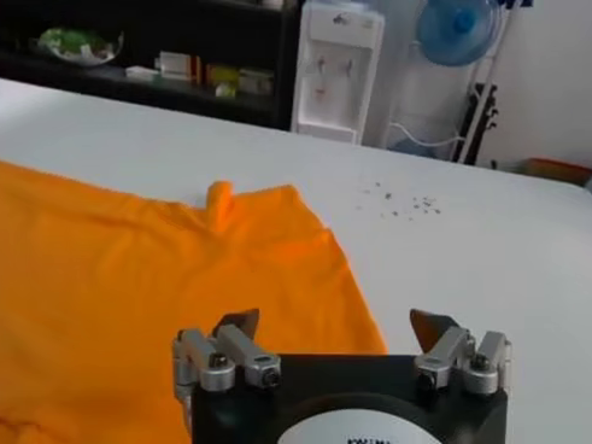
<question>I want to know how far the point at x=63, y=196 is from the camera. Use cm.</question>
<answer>About 47.7 cm.</answer>
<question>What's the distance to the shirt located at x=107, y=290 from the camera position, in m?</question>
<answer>About 0.370 m.</answer>
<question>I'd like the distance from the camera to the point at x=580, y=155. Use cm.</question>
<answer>About 180.7 cm.</answer>
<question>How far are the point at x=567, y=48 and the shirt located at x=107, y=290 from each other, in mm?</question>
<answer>About 1944 mm.</answer>
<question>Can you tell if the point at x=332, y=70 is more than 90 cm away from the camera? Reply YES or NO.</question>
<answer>YES.</answer>
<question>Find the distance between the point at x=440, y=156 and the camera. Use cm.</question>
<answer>About 172.3 cm.</answer>
